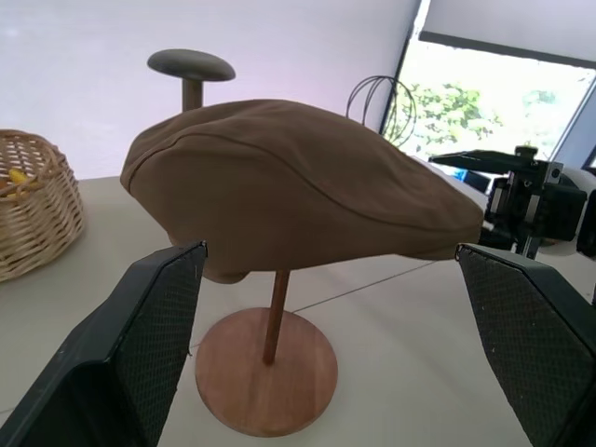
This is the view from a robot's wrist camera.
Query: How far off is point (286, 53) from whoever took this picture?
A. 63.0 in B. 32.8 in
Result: B.
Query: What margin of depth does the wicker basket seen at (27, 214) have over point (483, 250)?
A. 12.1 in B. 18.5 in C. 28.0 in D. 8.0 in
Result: A.
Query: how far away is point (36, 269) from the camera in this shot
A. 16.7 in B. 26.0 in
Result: A.
